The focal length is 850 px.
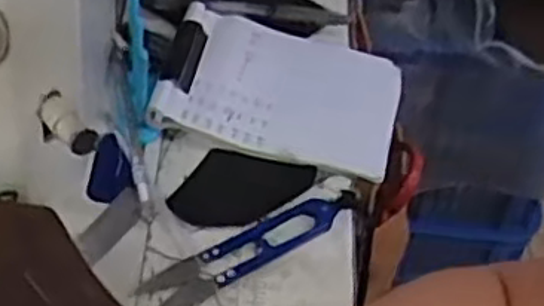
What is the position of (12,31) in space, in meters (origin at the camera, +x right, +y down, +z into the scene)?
(-0.113, -0.053, 0.372)

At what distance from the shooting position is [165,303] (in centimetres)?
44.6

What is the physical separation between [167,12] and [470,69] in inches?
13.75

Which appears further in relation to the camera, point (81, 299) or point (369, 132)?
point (369, 132)

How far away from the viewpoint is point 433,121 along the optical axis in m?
0.874

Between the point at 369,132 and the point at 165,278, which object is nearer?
the point at 165,278

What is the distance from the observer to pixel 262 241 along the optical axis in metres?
0.466

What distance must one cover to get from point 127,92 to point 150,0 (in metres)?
0.074

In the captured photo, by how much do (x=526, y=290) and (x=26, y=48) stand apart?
0.816ft

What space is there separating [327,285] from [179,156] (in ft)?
0.401

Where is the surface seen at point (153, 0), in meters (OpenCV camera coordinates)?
(-0.079, -0.102, 0.573)

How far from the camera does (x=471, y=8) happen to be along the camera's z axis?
735 millimetres

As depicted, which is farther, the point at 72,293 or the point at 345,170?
the point at 345,170

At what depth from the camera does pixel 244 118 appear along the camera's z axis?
516 mm

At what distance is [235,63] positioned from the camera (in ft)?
1.755

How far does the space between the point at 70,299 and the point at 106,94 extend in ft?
0.518

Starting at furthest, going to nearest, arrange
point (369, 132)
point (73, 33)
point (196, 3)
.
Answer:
point (196, 3) → point (369, 132) → point (73, 33)

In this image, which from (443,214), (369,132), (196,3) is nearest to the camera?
(369,132)

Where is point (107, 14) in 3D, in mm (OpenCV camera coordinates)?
(-114, -96, 591)

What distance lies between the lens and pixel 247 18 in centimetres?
56.0

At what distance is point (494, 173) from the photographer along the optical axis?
2.999ft

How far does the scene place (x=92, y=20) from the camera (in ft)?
1.876

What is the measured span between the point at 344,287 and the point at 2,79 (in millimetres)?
203
